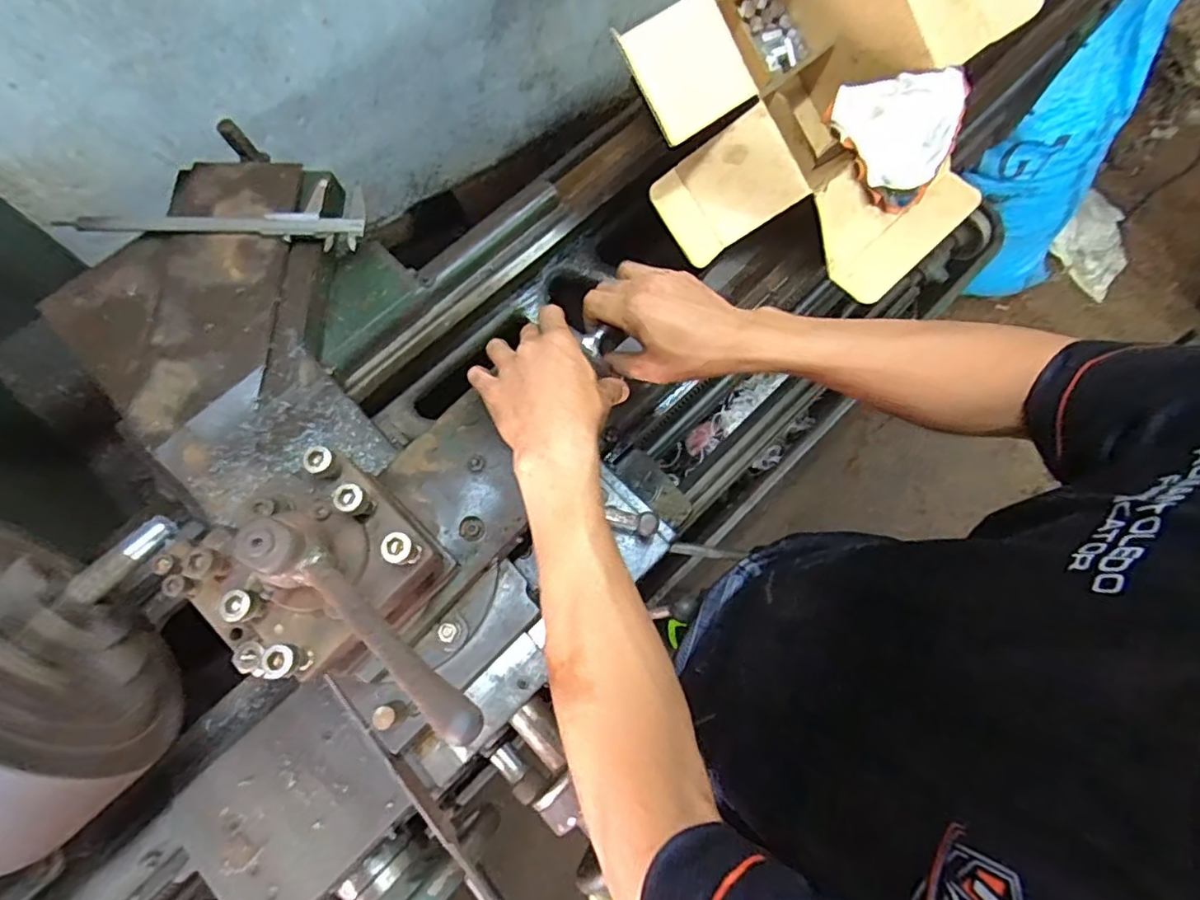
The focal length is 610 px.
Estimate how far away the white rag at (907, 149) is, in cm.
67.7
